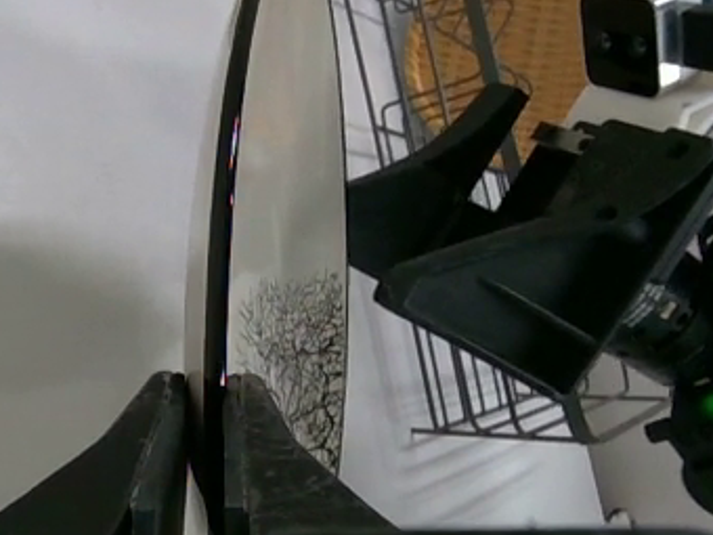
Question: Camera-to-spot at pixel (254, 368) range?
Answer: 184 mm

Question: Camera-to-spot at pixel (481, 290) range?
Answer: 274 mm

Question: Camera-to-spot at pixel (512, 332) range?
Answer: 283 mm

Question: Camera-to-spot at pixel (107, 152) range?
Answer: 352 mm

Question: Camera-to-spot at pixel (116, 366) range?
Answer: 326 mm

